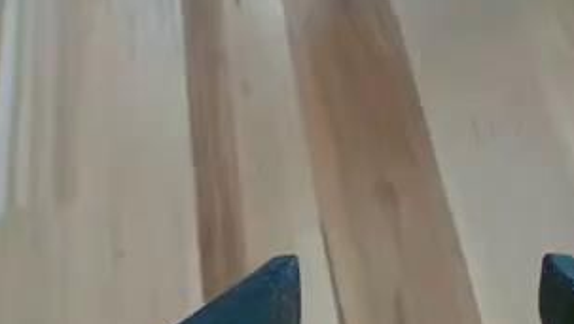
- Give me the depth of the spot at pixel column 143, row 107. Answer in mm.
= 256
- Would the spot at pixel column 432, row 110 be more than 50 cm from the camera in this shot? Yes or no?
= no
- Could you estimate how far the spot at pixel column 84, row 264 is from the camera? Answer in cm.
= 23.2
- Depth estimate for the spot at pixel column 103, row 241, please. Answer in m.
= 0.234
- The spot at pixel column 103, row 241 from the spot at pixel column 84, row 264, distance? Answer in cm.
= 1.0
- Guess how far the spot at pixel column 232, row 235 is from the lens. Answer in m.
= 0.219
